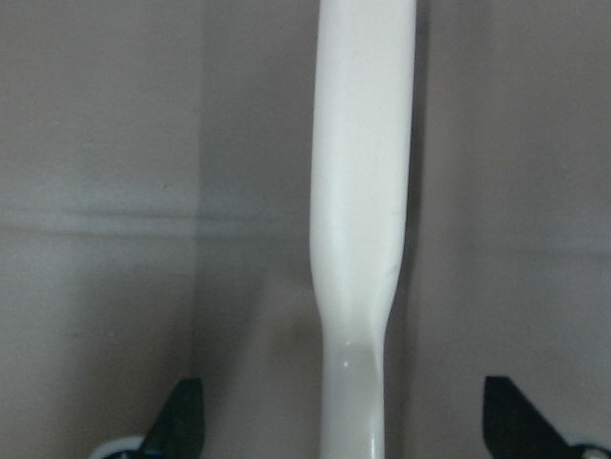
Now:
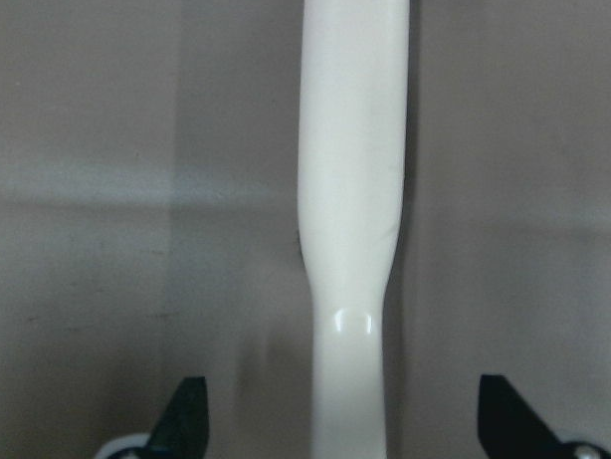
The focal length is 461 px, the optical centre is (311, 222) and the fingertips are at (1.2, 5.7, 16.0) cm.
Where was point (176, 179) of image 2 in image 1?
[201, 209]
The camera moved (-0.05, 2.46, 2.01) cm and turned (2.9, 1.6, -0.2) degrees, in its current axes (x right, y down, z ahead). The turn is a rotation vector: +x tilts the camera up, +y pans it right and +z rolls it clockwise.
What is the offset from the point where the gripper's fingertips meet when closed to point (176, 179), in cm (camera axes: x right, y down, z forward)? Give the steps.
In image 1: (201, 209)
Lens distortion: small
Without the rotation = (201, 209) rotated by (-2.9, -1.6, 0.2) degrees = (187, 232)
Shift in y = 232 - 179 = 53 px
Pixels from centre = 232 - 222 = 10 px
Depth = (focal length * move down - pixels from centre * move ahead) / shift = (461 * 2.46 - 10 * 2.01) / 53 = (1134.06 - 20.1) / 53 = 1113.96 / 53 = 21.0 cm
Right of the camera = (x - centre x) * depth / focal length = (176 - 311) * 21.0 / 461 = -6.1 cm
Down from the camera = (y - centre y) * depth / focal length = (179 - 222) * 21.0 / 461 = -2.0 cm
Offset = (right, down, depth) - fingertips = (-6.1, -2.0, 21.0) - (1.2, 5.7, 16.0) = (-7.3, -7.7, 5.0) cm
Between the fingers? no
